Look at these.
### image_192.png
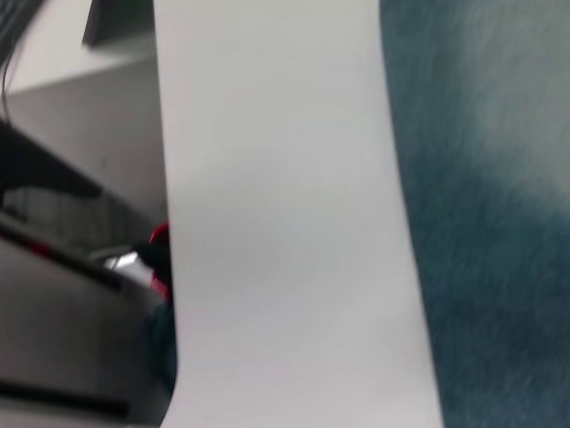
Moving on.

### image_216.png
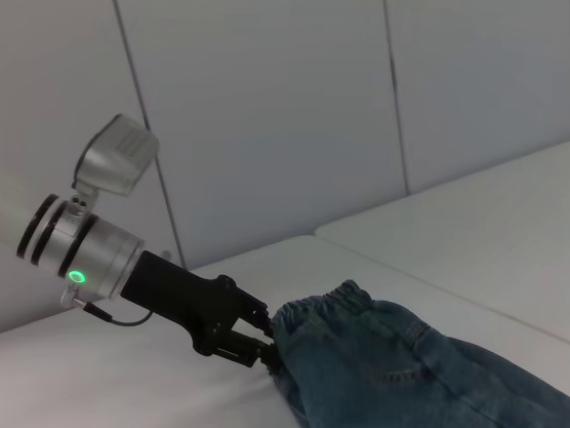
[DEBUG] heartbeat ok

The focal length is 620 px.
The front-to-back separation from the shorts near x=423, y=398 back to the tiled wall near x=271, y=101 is 39 centimeters.
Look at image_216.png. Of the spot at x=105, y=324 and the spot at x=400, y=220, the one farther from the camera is the spot at x=400, y=220.
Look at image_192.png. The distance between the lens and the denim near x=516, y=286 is 26 centimeters.
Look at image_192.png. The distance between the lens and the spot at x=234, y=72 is 36 centimeters.
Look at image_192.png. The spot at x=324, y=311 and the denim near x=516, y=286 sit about 8 centimeters from each other.
